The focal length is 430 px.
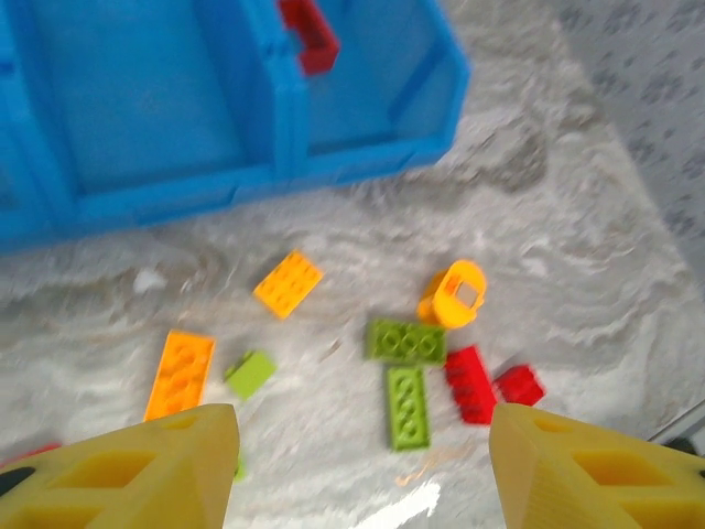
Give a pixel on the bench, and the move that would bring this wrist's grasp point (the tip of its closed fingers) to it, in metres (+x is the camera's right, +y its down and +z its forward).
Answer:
[573, 254], offset (0.234, -0.047, 0.377)

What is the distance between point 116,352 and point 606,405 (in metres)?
0.441

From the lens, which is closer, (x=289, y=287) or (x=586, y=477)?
(x=586, y=477)

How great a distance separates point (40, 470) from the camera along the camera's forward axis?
0.208 feet

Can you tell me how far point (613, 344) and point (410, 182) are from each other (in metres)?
0.274

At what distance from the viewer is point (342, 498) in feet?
1.044

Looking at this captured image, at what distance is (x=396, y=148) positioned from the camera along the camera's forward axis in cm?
36.0

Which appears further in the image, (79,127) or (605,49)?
(605,49)

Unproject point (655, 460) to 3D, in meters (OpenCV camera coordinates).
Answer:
(0.045, 0.030, 0.065)

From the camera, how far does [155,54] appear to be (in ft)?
1.214

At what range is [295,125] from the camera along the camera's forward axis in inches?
11.54

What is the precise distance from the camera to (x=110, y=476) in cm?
7.1

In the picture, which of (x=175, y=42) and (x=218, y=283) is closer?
(x=218, y=283)

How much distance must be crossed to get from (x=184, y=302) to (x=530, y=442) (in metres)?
0.296

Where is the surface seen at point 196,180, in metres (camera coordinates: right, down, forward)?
(-0.111, -0.058, 0.295)

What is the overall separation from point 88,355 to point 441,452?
0.904 feet

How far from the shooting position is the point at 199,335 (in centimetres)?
31.9

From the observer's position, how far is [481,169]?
462 mm
